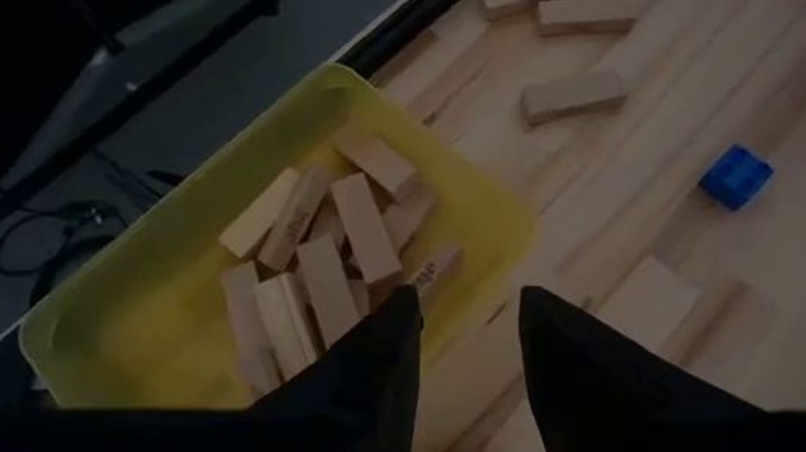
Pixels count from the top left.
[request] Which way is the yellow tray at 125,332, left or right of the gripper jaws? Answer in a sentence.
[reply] The lateral correction needed for the yellow tray is to the left.
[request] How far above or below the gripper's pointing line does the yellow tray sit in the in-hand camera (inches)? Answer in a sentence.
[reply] In the end effector frame, the vertical misalignment between the approach axis and the yellow tray is 5.1 inches down.
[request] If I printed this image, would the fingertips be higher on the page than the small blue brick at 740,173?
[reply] No.
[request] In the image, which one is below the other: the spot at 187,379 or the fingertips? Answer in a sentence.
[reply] In the image, the spot at 187,379 is below the fingertips.
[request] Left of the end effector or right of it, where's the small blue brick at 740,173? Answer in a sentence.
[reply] Relative to my fingers, the small blue brick at 740,173 is on my right.
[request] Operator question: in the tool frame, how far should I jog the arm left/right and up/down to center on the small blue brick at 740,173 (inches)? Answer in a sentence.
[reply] The in-plane displacement from the gripper axis to the small blue brick at 740,173 amounts to 7.9 inches right and 1.0 inches down.
